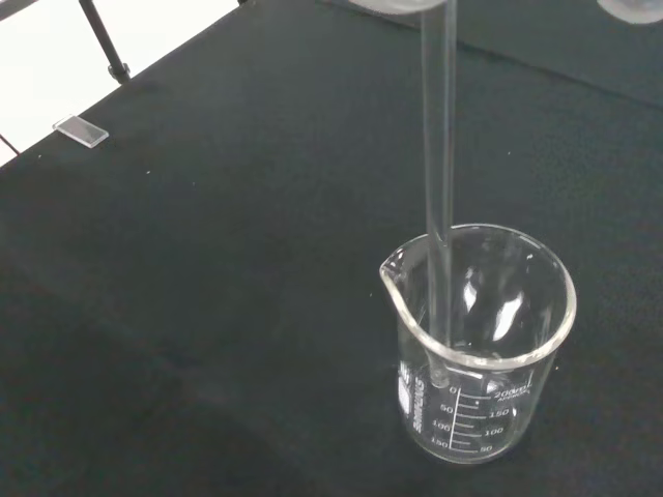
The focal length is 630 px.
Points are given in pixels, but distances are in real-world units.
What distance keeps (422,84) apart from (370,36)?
8.0cm

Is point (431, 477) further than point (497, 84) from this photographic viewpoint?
No

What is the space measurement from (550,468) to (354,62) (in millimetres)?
345

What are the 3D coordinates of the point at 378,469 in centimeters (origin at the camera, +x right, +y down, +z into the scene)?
(2.0, 10.2, 29.4)

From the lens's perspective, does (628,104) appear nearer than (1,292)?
No

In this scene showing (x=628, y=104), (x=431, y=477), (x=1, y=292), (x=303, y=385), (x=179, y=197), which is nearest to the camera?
(x=431, y=477)

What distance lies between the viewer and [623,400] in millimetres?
310

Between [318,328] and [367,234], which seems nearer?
[318,328]

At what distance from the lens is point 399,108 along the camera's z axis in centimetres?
47.0

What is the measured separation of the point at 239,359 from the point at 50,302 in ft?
0.403

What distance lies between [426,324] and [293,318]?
0.095 metres

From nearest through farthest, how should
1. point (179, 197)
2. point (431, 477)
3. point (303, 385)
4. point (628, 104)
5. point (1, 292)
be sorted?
1. point (431, 477)
2. point (303, 385)
3. point (1, 292)
4. point (179, 197)
5. point (628, 104)

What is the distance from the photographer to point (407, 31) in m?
0.536

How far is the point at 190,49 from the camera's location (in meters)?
0.540

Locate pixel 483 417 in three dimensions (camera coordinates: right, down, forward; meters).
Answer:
(0.059, 0.067, 0.254)

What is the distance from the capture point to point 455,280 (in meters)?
0.275

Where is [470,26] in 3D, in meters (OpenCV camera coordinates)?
(0.114, -0.187, 0.534)

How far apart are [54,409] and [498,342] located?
0.735 ft

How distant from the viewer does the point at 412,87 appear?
0.486 metres

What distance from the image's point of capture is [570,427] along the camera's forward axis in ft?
0.992

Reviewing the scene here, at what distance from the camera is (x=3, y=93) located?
1.574 meters

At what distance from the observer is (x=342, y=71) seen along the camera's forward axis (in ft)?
1.657

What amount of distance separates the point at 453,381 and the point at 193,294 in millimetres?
183
